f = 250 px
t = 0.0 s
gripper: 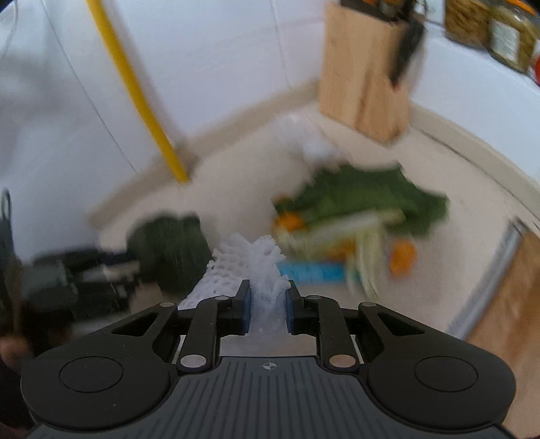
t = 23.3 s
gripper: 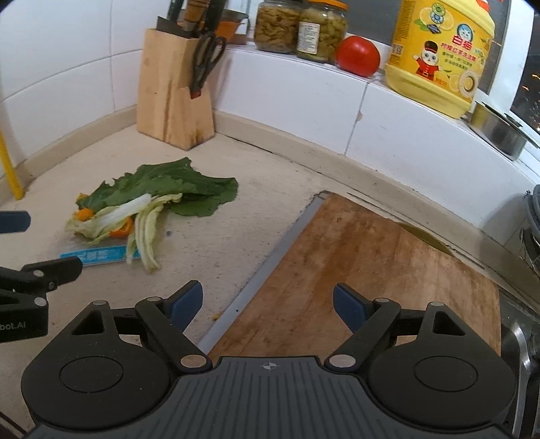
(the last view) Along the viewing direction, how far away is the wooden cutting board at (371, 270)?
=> 24.0 cm
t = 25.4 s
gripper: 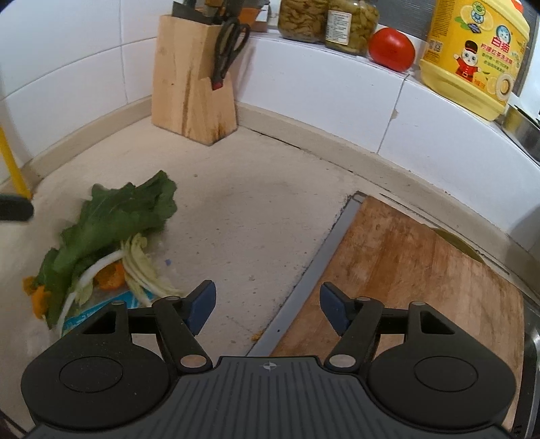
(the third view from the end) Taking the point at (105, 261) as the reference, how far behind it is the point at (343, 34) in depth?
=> 3.8 cm
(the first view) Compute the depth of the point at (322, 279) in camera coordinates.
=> 24.3 cm
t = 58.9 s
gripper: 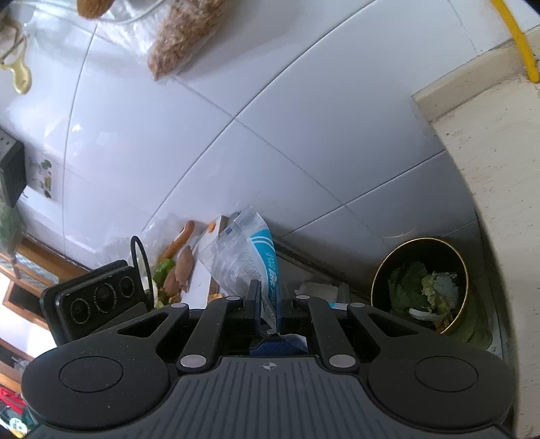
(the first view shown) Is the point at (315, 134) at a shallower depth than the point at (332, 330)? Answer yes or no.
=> No
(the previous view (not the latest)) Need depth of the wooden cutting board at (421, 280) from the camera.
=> 21.9 cm
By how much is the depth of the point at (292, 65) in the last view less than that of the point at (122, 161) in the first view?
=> 8.7 cm
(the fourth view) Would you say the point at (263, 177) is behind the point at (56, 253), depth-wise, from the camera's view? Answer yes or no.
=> No
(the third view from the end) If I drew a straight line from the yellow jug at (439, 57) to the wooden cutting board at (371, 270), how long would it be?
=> 27.9 cm
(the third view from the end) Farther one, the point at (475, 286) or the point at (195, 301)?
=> The point at (475, 286)
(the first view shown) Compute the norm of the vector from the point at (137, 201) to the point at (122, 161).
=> 7.4 cm
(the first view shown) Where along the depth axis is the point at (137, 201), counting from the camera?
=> 38.6 cm
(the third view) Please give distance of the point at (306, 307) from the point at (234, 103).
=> 34.0 cm
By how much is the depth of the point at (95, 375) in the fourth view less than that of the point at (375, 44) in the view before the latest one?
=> 21.2 cm
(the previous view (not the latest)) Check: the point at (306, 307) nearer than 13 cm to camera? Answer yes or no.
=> No
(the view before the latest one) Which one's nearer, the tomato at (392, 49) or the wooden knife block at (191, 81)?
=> The tomato
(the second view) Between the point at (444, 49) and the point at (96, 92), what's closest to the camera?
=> The point at (444, 49)
